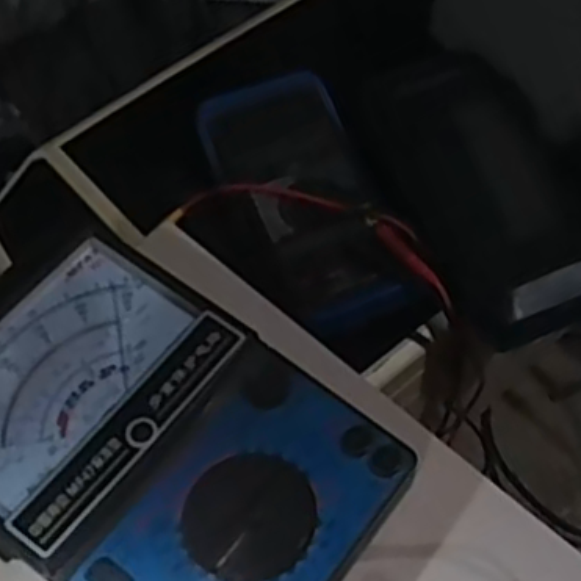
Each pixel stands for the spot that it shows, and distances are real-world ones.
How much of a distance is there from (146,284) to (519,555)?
18.1 centimetres

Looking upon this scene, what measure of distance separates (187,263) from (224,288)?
0.02 metres

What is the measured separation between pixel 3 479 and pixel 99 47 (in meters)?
0.61

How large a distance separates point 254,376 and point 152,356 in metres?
0.04

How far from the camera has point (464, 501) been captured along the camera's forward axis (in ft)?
1.12

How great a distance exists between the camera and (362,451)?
12.50 inches

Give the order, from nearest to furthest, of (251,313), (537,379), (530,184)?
(251,313) < (530,184) < (537,379)

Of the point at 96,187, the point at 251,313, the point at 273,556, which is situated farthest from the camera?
the point at 96,187

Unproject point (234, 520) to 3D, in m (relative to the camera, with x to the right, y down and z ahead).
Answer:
(-0.019, 0.081, 0.311)

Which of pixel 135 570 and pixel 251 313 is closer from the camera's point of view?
pixel 135 570

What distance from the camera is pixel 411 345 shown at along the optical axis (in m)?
0.57

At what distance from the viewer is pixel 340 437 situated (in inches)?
12.61

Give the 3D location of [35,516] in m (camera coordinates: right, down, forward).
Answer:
(-0.085, 0.076, 0.308)

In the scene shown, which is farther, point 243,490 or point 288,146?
point 288,146

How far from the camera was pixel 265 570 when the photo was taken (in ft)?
0.99

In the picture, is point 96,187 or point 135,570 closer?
point 135,570

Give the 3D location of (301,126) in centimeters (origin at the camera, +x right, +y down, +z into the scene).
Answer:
(0.9, -11.1, 60.8)

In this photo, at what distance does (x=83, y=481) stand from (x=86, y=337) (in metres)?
0.06

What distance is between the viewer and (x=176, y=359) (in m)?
0.34

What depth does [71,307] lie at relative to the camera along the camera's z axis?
0.36m

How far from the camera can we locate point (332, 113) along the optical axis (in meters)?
0.63

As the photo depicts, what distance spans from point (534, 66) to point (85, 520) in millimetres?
435

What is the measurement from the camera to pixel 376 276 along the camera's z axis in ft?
1.77
